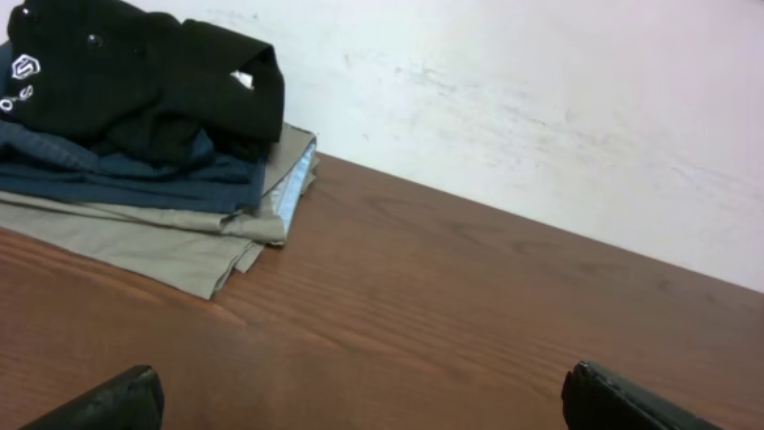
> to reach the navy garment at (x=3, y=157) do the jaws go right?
no
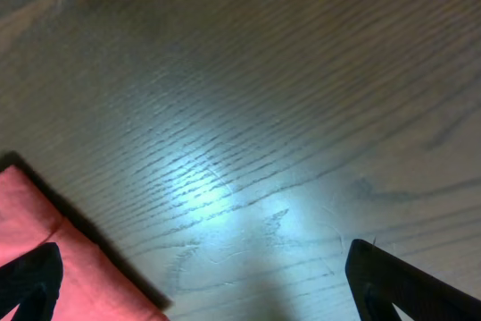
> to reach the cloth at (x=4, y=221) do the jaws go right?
no
